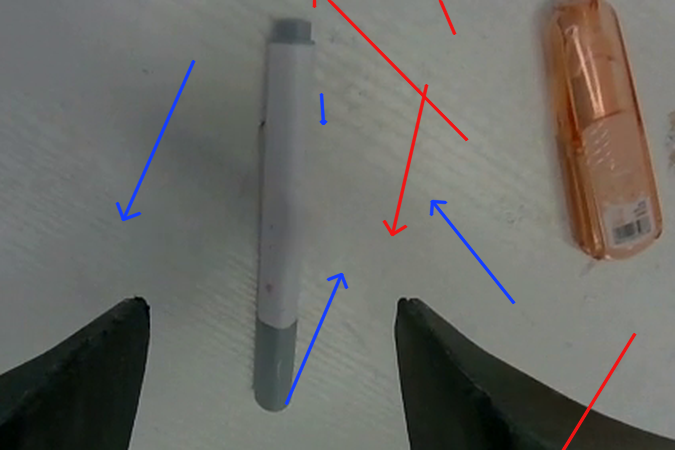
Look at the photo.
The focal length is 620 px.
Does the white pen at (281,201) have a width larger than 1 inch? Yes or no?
no

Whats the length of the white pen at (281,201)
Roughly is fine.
5 inches

